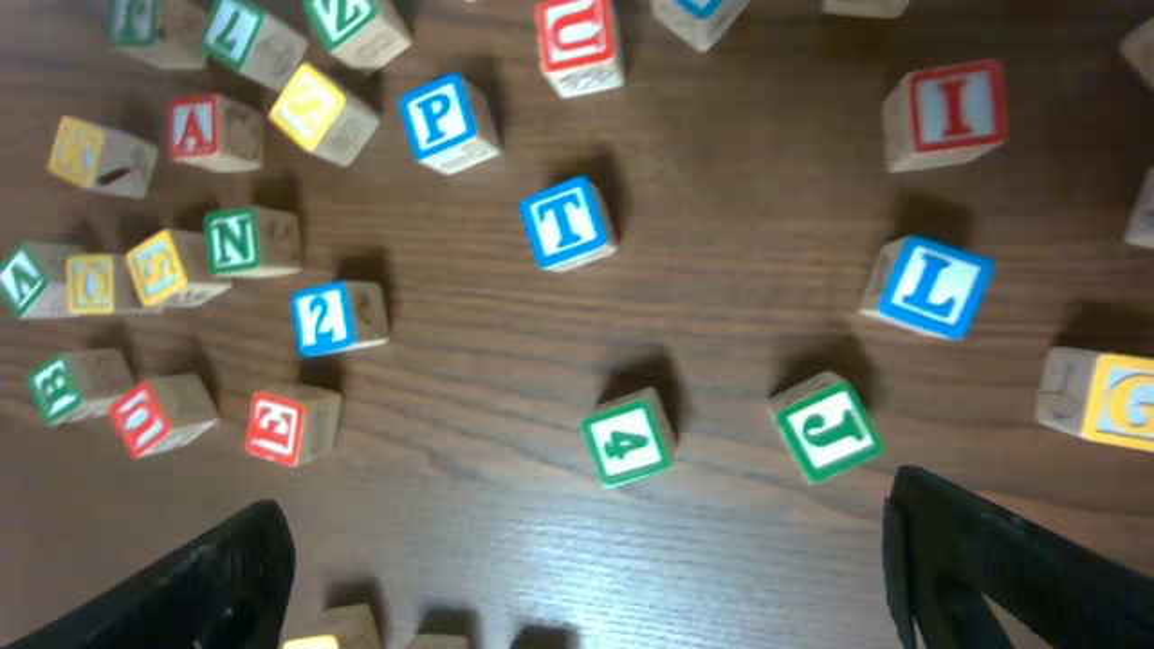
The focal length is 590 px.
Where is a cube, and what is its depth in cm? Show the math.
Position in the image: (927, 285)
Opposite edges: (913, 330), (942, 243)
Size in pixels = √((942 − 913)² + (330 − 243)²) = 92 px
Actual size ≈ 3.2 cm
Depth = focal length × actual size ÷ size in pixels = 590 × 3.2 ÷ 92 = 20.5 cm
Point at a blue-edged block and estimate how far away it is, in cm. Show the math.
Position in the image: (563, 213)
Opposite edges: (553, 187), (581, 263)
Size in pixels = √((581 − 553)² + (263 − 187)²) = 81 px
Actual size ≈ 3.3 cm
Depth = focal length × actual size ÷ size in pixels = 590 × 3.3 ÷ 81 = 24.0 cm
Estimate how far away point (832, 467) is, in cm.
21.6
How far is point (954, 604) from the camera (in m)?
0.082
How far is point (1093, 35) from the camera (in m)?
0.219
